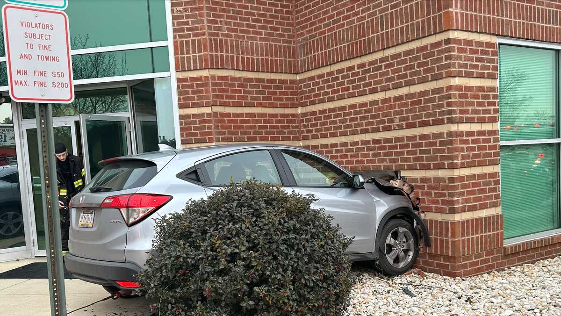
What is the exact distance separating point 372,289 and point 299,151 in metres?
1.83

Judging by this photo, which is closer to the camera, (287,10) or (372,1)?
(372,1)

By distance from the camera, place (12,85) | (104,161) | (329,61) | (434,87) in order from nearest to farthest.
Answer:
(12,85) < (104,161) < (434,87) < (329,61)

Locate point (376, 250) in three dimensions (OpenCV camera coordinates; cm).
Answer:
(119, 115, 609)

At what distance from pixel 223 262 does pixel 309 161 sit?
2.63 m

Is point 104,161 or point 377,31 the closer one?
point 104,161

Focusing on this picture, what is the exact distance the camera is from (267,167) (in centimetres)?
550

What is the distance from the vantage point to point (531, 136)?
278 inches

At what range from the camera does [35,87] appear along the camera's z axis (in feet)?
9.93

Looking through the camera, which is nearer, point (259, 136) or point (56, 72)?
point (56, 72)

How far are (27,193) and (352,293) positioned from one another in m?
6.08

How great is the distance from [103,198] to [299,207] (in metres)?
1.92

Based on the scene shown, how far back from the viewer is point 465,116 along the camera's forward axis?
6.20 m

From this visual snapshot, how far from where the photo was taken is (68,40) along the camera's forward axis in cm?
321

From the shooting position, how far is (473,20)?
6.30 m

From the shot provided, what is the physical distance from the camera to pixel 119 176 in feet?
15.8

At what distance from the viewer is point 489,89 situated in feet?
21.3

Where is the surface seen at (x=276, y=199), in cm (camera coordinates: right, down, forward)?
(-3, 33, 388)

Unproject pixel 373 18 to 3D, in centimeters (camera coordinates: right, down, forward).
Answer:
(135, -202, 715)

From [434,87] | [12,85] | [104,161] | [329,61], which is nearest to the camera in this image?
[12,85]

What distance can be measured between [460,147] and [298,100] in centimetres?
329

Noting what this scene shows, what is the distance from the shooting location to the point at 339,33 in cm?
772

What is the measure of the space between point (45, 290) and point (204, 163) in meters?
2.97
